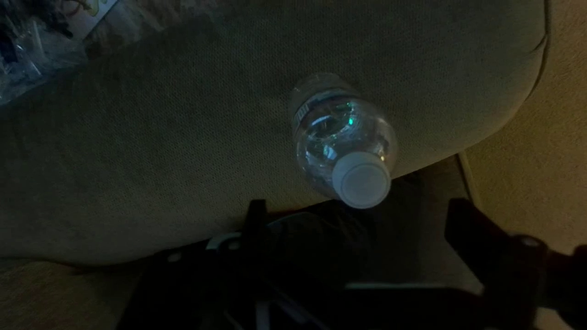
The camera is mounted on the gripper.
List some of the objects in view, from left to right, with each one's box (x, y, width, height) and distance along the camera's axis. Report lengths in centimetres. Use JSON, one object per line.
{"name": "clear plastic bag", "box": [0, 0, 87, 105], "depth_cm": 41.0}
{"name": "beige couch", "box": [0, 0, 547, 264], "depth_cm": 36.9}
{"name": "clear plastic bottle", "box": [289, 73, 109, 136], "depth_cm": 17.9}

